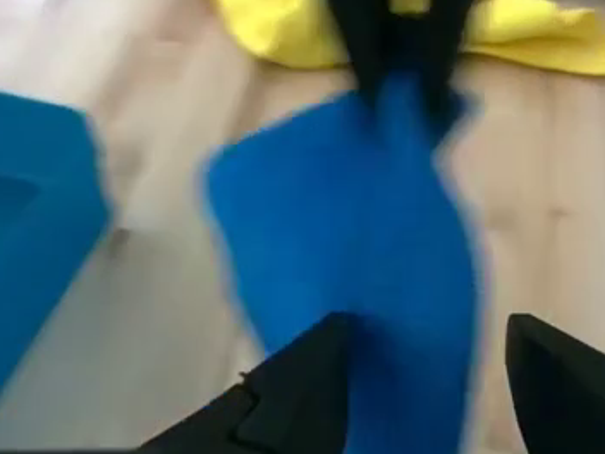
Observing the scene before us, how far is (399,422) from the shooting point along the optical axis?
0.105 meters

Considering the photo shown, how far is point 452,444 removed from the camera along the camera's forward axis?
0.333 ft

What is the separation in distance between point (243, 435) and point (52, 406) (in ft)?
0.857

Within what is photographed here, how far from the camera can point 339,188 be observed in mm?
125

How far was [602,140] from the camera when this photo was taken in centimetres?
37.7

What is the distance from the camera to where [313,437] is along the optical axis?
73 mm

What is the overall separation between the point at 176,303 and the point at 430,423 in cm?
23.4

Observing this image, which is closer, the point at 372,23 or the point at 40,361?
the point at 372,23

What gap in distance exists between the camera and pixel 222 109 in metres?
0.404

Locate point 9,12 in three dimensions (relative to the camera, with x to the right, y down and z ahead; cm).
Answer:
(-22.5, -16.6, 46.9)

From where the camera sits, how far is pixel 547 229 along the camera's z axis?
0.335 meters

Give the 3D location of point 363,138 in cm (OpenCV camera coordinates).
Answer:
(1.3, -1.9, 12.0)

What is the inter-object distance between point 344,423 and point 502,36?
1.312 ft

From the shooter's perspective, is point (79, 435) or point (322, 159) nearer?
point (322, 159)

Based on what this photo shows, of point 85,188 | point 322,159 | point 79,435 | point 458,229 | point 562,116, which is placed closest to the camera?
point 458,229

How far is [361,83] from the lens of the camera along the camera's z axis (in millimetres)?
113

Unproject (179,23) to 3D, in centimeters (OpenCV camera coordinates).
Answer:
(-9.5, -16.1, 46.0)

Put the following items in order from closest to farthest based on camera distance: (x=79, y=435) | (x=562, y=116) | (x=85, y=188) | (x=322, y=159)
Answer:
(x=322, y=159) < (x=79, y=435) < (x=85, y=188) < (x=562, y=116)

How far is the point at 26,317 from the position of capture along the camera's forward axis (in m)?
0.302

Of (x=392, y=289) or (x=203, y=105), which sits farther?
(x=203, y=105)

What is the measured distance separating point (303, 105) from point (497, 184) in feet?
0.485

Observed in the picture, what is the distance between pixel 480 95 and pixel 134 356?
0.968 feet

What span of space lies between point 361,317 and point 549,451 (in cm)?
4.3
